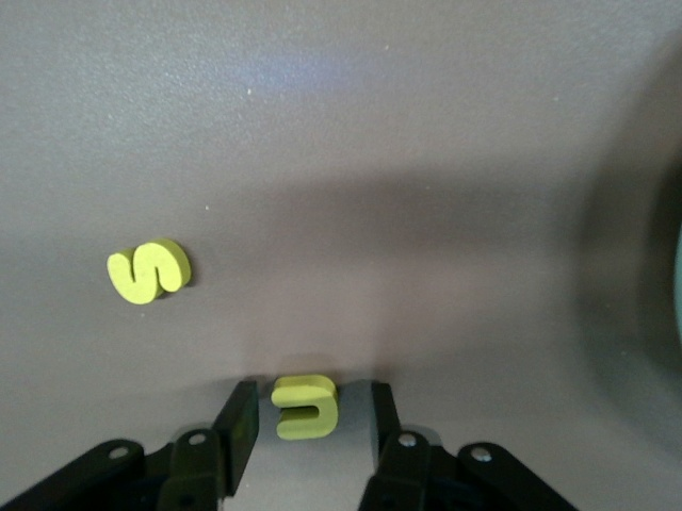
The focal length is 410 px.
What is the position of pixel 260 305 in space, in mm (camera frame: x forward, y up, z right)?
(152, -18, -31)

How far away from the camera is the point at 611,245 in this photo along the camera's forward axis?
0.14 m

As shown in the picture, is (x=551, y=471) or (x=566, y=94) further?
(x=551, y=471)

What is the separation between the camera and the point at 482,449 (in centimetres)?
10.8

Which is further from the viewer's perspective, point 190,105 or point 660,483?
point 660,483

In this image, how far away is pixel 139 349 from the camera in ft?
0.52

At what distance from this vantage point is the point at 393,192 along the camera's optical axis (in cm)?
14.0

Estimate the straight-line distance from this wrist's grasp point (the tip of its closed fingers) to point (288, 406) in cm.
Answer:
1.4

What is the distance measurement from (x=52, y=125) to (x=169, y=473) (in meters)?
0.12

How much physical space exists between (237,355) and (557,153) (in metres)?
0.13

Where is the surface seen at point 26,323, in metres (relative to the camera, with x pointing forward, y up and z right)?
(0.155, -0.025, -0.121)

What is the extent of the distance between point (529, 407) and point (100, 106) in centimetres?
18.9

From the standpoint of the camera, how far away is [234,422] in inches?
5.08

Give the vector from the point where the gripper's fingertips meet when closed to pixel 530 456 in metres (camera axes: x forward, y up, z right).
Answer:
(0.003, -0.022, 0.087)

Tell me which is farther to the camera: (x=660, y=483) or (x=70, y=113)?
(x=660, y=483)

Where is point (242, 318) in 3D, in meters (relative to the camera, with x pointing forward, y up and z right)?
(0.153, -0.023, -0.038)

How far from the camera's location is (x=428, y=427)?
0.539 ft

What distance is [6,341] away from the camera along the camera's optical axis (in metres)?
0.16

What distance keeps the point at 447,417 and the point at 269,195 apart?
0.11 meters

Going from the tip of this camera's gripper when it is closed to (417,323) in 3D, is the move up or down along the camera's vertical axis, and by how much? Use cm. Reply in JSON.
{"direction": "up", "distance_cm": 3.5}

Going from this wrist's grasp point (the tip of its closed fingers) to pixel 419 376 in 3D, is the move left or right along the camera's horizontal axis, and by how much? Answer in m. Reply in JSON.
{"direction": "right", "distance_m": 0.040}

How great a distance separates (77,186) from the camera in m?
0.14

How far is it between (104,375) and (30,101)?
0.333 ft

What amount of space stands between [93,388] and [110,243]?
61 mm

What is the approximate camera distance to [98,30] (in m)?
0.13
